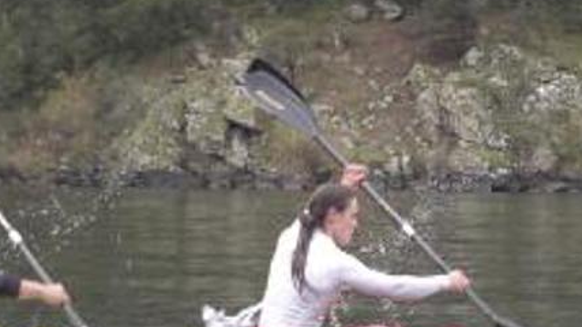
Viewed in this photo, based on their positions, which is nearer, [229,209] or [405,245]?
[405,245]

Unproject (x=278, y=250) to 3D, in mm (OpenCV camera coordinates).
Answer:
(-94, 668, 15400)

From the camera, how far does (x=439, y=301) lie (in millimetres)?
24173

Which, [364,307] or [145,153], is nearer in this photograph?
[364,307]

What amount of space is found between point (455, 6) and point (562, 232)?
37939 millimetres

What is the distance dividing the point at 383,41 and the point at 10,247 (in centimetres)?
4636

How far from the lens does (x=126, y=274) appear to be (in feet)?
88.5

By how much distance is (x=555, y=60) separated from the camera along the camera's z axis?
7483cm

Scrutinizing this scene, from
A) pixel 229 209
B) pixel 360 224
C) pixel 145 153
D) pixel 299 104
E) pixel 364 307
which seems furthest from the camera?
pixel 145 153

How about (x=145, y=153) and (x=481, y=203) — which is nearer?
(x=481, y=203)

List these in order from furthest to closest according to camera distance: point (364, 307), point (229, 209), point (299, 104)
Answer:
1. point (229, 209)
2. point (364, 307)
3. point (299, 104)

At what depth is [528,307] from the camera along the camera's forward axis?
22.7 metres

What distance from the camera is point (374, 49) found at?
258ft

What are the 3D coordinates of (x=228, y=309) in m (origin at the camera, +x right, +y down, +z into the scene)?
(-0.71, 1.66, 22.60)

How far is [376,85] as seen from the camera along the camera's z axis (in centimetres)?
7624

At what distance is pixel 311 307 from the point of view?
1540cm

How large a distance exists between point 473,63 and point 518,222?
106 feet

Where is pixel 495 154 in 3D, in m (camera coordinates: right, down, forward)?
(7.03, -0.30, 69.15)

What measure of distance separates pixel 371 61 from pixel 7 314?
55283 mm

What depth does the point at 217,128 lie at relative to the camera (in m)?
70.8

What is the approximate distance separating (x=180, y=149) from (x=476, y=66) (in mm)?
11731

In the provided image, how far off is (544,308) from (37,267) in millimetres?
8309

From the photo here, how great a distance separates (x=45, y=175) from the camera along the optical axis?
7385 cm
